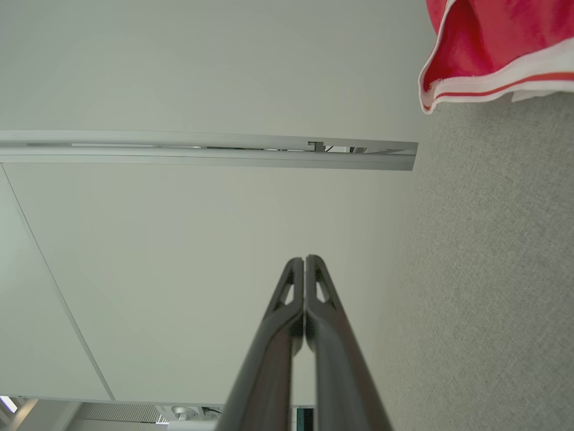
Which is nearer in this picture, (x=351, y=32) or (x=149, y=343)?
(x=351, y=32)

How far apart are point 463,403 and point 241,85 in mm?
525

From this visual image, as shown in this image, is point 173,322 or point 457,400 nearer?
point 457,400

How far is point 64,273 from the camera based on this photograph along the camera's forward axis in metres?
0.70

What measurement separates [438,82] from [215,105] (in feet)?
1.37

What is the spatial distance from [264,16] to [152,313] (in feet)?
2.30

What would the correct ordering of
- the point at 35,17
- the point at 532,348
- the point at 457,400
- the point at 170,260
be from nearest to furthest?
the point at 532,348 → the point at 457,400 → the point at 35,17 → the point at 170,260

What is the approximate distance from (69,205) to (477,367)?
0.73 m

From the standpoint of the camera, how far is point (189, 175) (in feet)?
1.91

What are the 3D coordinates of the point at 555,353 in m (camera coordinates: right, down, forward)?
(0.141, 0.073, 0.143)

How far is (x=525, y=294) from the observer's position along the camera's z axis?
0.17 meters

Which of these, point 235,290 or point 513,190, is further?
point 235,290

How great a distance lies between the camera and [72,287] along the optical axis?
2.362 ft

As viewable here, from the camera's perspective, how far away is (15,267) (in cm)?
69.2

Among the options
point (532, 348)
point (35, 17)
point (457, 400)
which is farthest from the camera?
point (35, 17)

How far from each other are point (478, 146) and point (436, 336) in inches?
7.10

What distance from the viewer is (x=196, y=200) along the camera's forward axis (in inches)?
23.91

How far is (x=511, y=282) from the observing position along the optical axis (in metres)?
0.18

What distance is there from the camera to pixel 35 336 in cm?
80.5

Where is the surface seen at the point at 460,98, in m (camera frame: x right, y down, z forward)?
(0.114, -0.077, 0.185)

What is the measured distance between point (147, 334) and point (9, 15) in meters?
0.72

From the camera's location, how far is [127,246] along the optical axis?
659mm

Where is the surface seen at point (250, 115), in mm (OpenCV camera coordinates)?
(-66, -181, 536)
